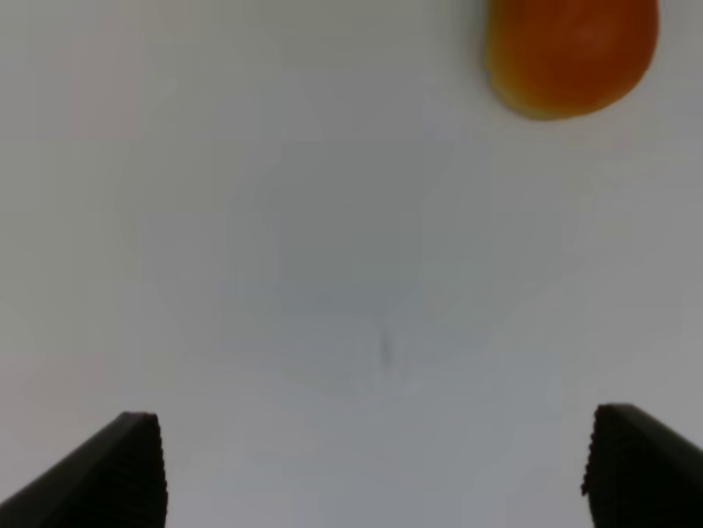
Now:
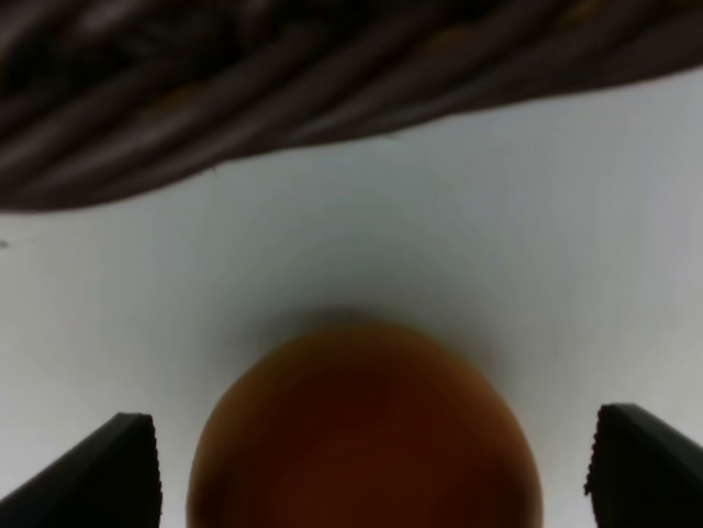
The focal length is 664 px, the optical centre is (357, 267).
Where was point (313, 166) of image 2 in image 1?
out of view
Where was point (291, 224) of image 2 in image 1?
out of view
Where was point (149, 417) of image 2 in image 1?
on the gripper
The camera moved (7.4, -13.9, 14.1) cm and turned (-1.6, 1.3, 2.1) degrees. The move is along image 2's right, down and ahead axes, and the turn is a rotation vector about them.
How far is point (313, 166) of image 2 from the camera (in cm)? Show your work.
Match in image 1: out of view, so can't triangulate
Depth by eye: about 13.4 cm
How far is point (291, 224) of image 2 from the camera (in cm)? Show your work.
Match in image 1: out of view, so can't triangulate
Depth by eye: about 13.7 cm
